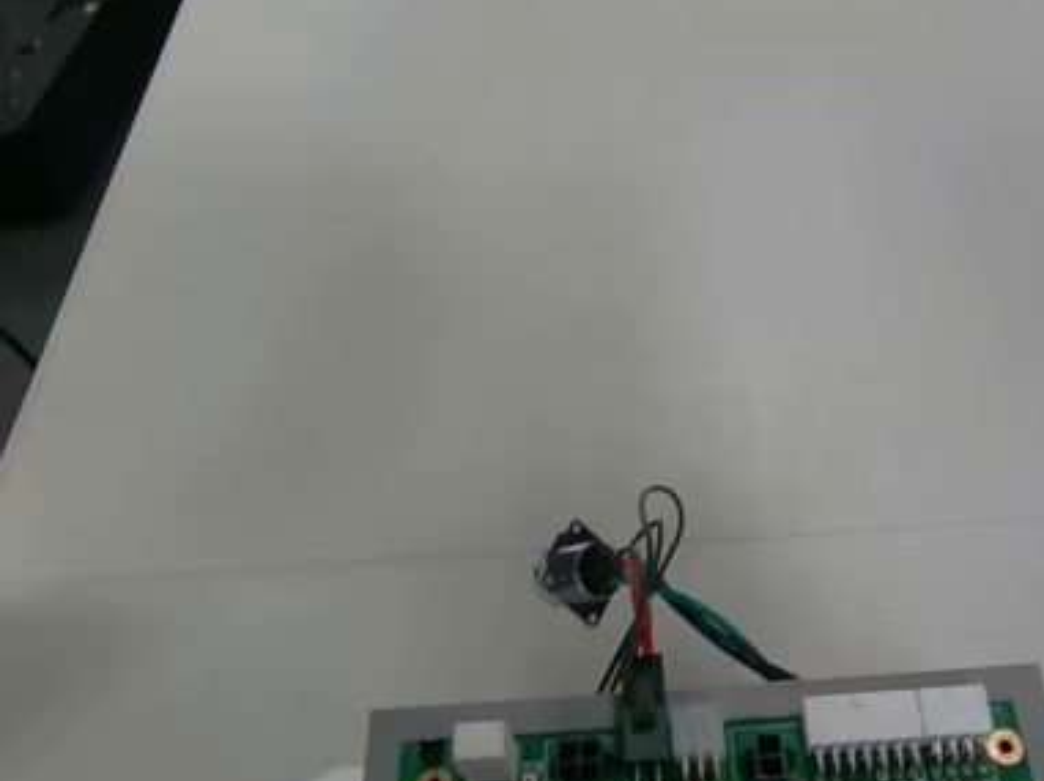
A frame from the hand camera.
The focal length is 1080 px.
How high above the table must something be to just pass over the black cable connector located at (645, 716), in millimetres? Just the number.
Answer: 163
